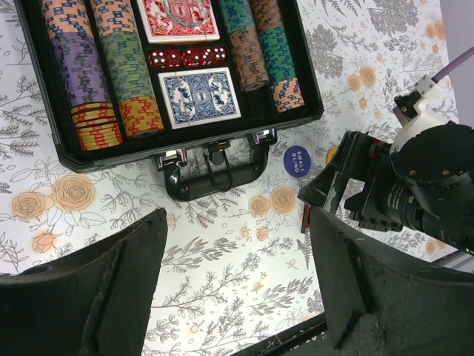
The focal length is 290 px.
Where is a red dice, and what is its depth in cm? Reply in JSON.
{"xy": [168, 58], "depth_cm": 33.4}
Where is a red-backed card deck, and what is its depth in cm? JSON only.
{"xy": [172, 21], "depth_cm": 33.6}
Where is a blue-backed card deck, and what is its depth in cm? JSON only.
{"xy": [200, 96], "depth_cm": 34.4}
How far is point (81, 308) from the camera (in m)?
0.070
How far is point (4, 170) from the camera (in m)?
0.278
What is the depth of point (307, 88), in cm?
39.9
